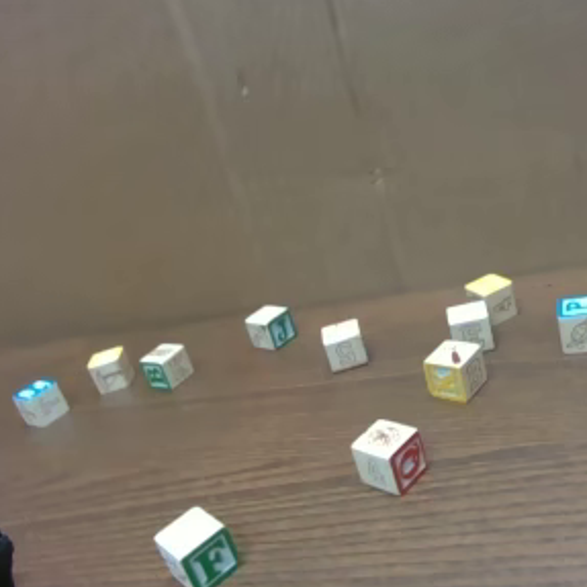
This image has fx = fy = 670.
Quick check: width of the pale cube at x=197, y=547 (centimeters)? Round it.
Roughly 4 centimeters
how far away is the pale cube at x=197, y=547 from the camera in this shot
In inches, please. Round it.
Roughly 14 inches
